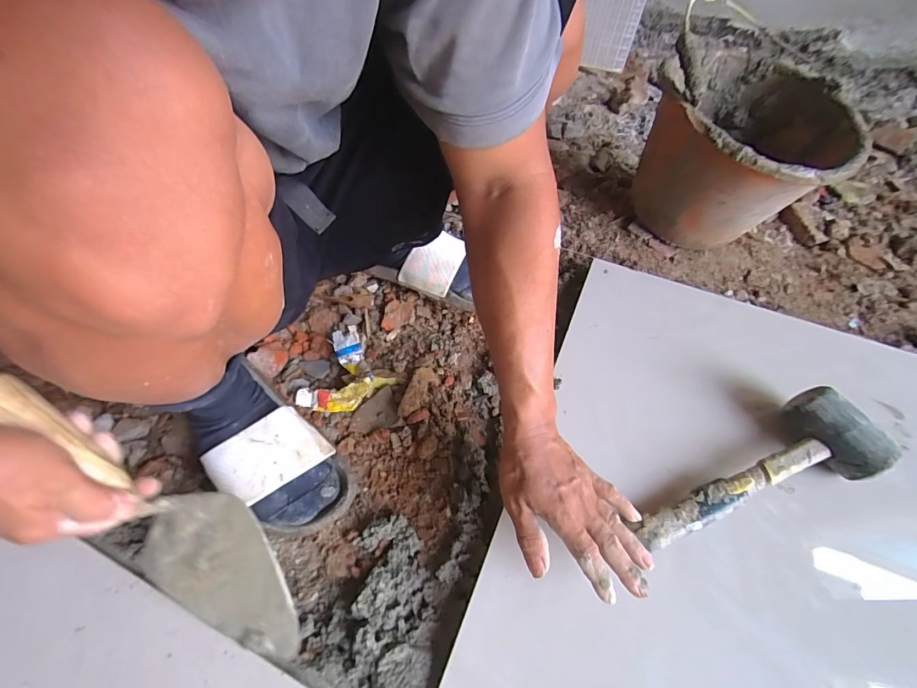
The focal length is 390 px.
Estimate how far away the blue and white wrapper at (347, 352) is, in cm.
52.9
